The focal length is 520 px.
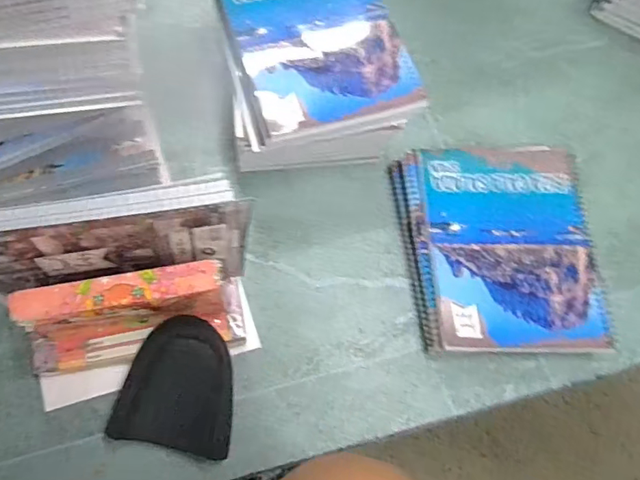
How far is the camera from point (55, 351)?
412 mm

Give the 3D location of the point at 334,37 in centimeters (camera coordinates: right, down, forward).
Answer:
(1.0, -19.0, 50.9)

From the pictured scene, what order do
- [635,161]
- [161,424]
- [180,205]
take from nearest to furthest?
[180,205] < [161,424] < [635,161]

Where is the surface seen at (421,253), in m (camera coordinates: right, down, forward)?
(0.091, 0.014, 0.501)

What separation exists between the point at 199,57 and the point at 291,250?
250 millimetres

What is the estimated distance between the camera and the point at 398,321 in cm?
49.0

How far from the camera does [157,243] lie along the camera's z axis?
0.355 m

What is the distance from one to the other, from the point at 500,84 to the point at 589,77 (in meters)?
0.098

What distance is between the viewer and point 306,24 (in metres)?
0.511

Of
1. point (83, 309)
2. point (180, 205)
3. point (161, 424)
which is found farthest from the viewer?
point (161, 424)

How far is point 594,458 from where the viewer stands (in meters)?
1.437

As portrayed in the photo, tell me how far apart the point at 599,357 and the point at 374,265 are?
0.698ft

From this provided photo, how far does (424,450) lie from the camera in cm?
129.4

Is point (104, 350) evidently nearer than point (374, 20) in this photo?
Yes

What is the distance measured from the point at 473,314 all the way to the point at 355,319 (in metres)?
0.101

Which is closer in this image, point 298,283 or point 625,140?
point 298,283

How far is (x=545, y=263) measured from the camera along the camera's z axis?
0.507 metres

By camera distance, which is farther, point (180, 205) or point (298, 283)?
point (298, 283)

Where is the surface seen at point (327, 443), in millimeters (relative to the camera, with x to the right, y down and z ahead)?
(5, 175, 439)

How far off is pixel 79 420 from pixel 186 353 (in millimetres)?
117

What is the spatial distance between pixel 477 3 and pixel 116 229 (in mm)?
564

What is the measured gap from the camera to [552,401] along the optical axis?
148.6 centimetres

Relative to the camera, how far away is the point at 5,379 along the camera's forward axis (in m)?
0.421
